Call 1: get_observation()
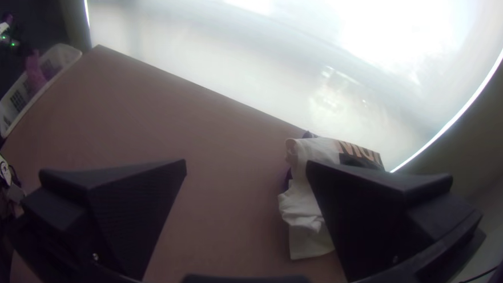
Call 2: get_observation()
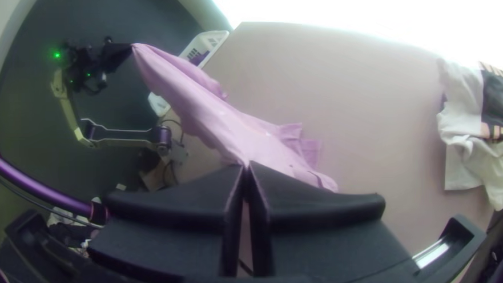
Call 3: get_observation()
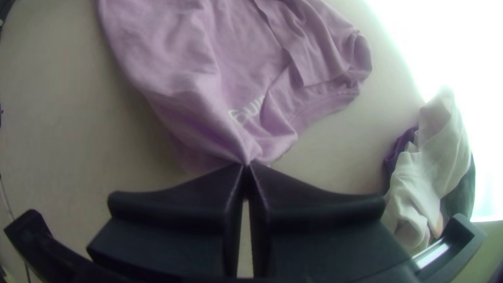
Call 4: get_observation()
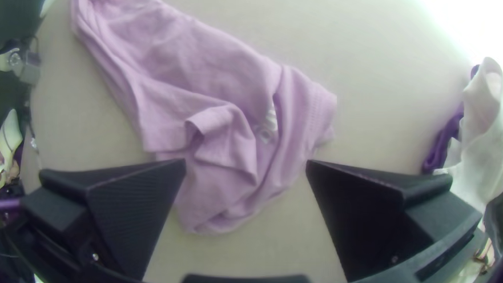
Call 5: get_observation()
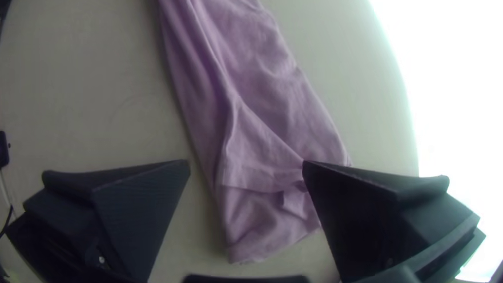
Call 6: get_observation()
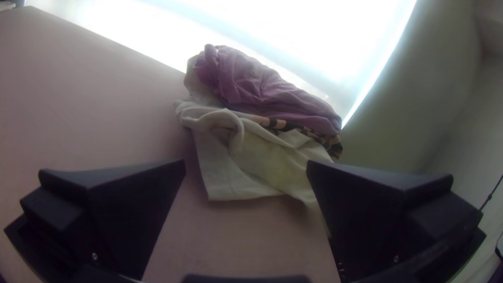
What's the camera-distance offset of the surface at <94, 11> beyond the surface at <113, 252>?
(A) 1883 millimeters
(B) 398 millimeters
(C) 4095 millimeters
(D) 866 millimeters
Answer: (B) 398 millimeters
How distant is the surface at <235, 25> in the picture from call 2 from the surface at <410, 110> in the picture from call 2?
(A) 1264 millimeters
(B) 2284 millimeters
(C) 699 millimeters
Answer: (A) 1264 millimeters
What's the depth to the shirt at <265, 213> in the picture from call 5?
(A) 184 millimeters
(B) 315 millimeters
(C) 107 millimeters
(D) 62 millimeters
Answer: (A) 184 millimeters
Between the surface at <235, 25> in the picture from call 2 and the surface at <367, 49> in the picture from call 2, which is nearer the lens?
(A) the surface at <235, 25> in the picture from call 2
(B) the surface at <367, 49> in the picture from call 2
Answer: (B) the surface at <367, 49> in the picture from call 2
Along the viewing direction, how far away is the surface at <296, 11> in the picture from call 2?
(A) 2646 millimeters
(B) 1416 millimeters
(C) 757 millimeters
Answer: (C) 757 millimeters
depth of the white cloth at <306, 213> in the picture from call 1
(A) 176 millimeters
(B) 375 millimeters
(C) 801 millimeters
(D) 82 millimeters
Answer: (B) 375 millimeters
